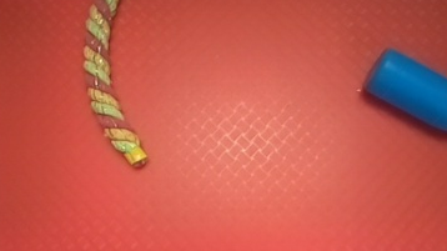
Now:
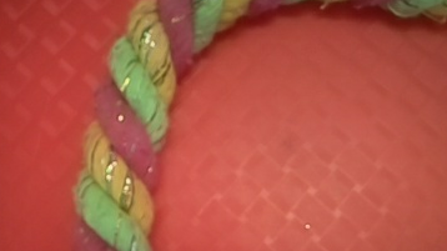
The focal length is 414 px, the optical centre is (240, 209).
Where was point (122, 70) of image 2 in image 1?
out of view
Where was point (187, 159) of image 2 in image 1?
[123, 21]
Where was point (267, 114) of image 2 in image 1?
[151, 7]
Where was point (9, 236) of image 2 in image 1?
[62, 44]
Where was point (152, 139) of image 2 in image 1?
[111, 10]
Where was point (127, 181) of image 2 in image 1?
[102, 21]
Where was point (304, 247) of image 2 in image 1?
[159, 49]
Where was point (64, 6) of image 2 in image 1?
out of view
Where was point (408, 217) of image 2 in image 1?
[196, 41]
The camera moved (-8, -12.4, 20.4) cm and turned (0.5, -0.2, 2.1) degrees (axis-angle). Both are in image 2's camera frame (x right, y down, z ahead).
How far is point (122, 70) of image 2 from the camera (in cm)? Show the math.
Match in image 1: out of view, so can't triangulate
Depth by eye ≈ 9.1 cm
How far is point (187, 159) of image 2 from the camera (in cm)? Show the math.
Match in image 1: (123, 21)
Lens distortion: too large to triangulate
Depth by eye ≈ 10.5 cm
